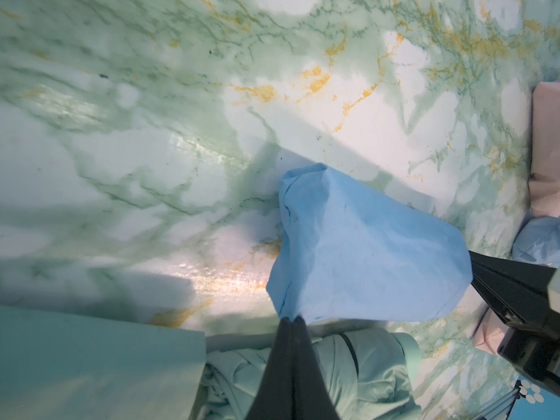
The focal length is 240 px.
Tell me the distance between the mint sleeve at pixel 68,360 and the point at 18,208. [cm]
5.3 centimetres
Work out how far the mint sleeve at pixel 68,360 is from the camera's viewpoint. [cm]
8.2 centimetres
depth of the point at 404,178 relative to the point at 13,16, how much more
[cm]
10.9 centimetres
